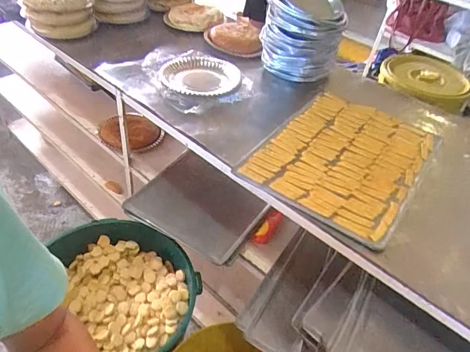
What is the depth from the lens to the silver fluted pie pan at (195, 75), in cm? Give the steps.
Opposite edges: (158, 73), (241, 80)
True span across the line of sight ≈ 23.5 cm
Span in the image = √((241 - 158)² + (80 - 73)²) = 83 px
Focal length ≈ 380 px
Depth = focal length × true span / span in the image = 380 × 23.5 / 83 = 107.6 cm
